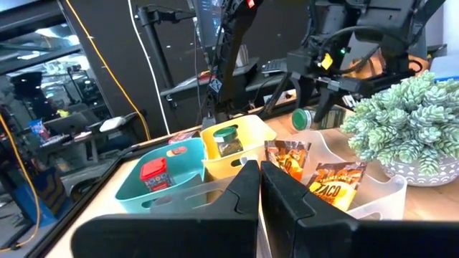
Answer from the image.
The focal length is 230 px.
If this photo were flipped top-to-bottom, on which side of centre would the red lid seen at (153, 168) be: left or right?
Answer:
left
If the image is rotated 180 degrees, which side of the red lid seen at (153, 168) does the green-lidded jar seen at (225, 138) end up on: left or right?
Answer:
left
